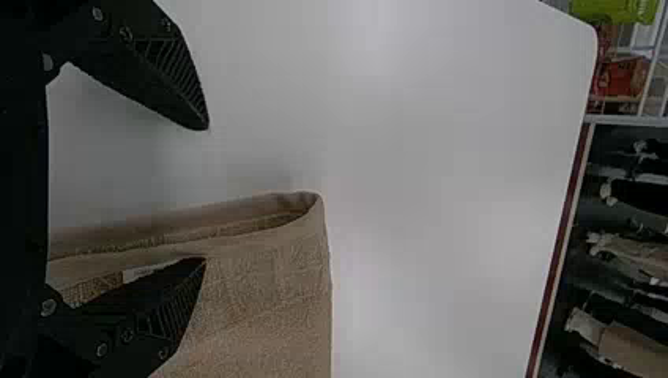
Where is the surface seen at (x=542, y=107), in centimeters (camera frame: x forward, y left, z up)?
(38.8, -23.9, 9.2)

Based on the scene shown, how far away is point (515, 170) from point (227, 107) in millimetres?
330

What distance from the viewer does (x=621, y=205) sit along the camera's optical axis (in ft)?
11.324

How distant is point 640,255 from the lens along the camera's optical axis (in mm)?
2891

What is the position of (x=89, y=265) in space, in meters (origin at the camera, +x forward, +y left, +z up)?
(0.168, 0.122, -0.039)

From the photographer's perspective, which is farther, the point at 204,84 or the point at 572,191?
the point at 572,191

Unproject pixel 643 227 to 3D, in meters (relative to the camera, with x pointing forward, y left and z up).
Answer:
(4.148, -3.800, -0.492)

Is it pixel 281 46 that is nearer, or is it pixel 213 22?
pixel 213 22

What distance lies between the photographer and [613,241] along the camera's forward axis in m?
3.048

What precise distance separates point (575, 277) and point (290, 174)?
3807 millimetres

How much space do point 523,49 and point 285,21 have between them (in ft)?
0.870

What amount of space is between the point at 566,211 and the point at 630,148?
1.264 meters

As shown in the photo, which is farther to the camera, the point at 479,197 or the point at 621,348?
the point at 621,348

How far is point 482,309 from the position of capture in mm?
413

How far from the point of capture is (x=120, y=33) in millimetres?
116

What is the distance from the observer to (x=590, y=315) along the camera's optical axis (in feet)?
10.545

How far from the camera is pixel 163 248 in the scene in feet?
0.599

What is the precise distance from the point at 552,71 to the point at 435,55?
0.203 metres

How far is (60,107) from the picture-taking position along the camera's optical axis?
146mm

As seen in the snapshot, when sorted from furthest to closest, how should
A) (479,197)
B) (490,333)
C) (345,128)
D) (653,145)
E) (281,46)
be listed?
(653,145), (490,333), (479,197), (345,128), (281,46)

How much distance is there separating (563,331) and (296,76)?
13.323 feet

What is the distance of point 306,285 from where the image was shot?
0.701 feet

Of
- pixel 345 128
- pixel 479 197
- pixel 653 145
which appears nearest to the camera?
pixel 345 128
